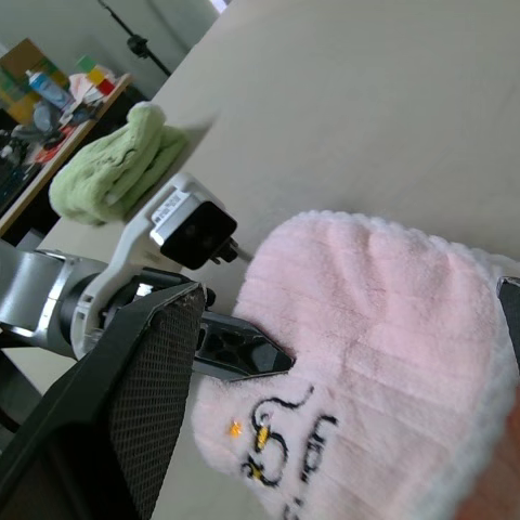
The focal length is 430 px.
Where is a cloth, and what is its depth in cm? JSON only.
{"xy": [111, 173], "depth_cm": 46.6}
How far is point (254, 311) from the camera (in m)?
0.21
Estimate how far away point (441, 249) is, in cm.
16.0
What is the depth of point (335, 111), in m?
0.36
